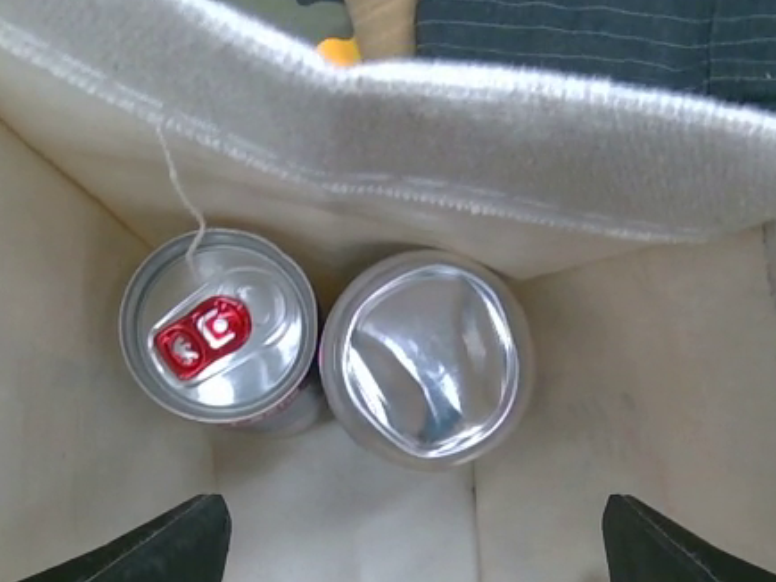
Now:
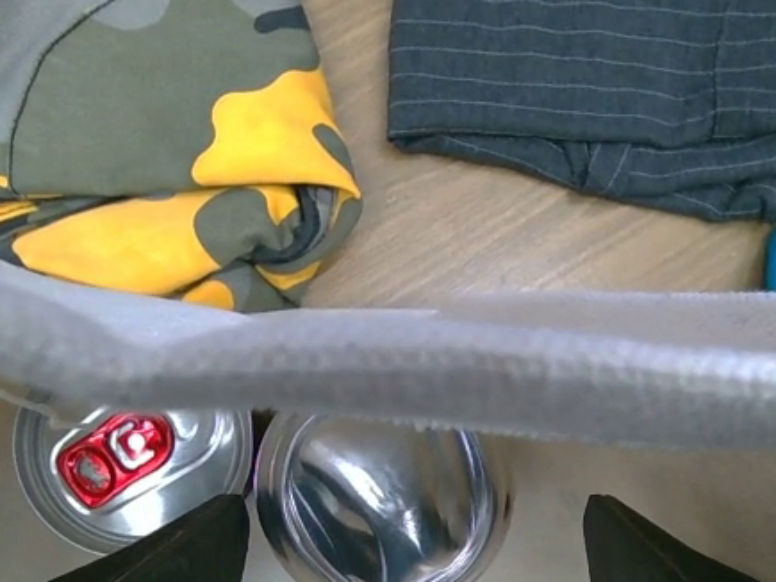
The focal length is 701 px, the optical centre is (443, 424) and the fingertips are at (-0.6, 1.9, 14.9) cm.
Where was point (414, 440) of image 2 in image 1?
[456, 319]
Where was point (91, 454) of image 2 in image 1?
[183, 334]
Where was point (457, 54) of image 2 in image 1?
[476, 27]
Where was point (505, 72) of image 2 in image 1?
[520, 44]
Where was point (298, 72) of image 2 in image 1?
[337, 39]
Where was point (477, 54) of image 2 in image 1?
[494, 27]
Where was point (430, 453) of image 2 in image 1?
[469, 330]
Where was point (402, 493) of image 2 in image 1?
[444, 359]
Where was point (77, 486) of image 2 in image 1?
[171, 361]
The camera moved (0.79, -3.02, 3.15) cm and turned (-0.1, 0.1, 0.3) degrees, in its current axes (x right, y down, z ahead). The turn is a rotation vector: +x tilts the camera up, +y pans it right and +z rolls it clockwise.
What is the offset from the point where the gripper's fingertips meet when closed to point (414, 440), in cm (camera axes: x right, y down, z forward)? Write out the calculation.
Match in image 1: (456, 319)
Lens distortion: small
With the camera's turn undone = (456, 319) rotated by (0.1, -0.1, -0.3) degrees = (454, 318)
Disparity in y = 318 - 440 = -122 px
Pixels from centre = 318 - 424 = -106 px
Depth = (focal length · move down - pixels from centre · move ahead) / disparity = (701 · (-3.02) - (-106) · 3.15) / (-122) = (-2117.02 - (-333.9)) / (-122) = -1783.12 / (-122) = 14.6 cm
Right of the camera = (x - centre x) · depth / focal length = (414 - 443) · 14.6 / 701 = -0.6 cm
Down from the camera = (y - centre y) · depth / focal length = (440 - 424) · 14.6 / 701 = 0.3 cm
From the fingertips = (right, down, depth) - fingertips = (-0.6, 0.3, 14.6) - (-0.6, 1.9, 14.9) = (0.0, -1.6, -0.3) cm
Between the fingers? maybe
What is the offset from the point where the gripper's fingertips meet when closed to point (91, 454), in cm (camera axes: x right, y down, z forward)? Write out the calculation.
Match in image 1: (183, 334)
Lens distortion: small
With the camera's turn undone = (183, 334) rotated by (0.1, -0.1, -0.3) degrees = (181, 334)
Disparity in y = 334 - 454 = -120 px
Pixels from centre = 334 - 424 = -90 px
Depth = (focal length · move down - pixels from centre · move ahead) / disparity = (701 · (-3.02) - (-90) · 3.15) / (-120) = (-2117.02 - (-283.5)) / (-120) = -1833.52 / (-120) = 15.3 cm
Right of the camera = (x - centre x) · depth / focal length = (91 - 443) · 15.3 / 701 = -7.7 cm
Down from the camera = (y - centre y) · depth / focal length = (454 - 424) · 15.3 / 701 = 0.7 cm
From the fingertips = (right, down, depth) - fingertips = (-7.7, 0.7, 15.3) - (-0.6, 1.9, 14.9) = (-7.1, -1.2, 0.4) cm
Between the fingers? no
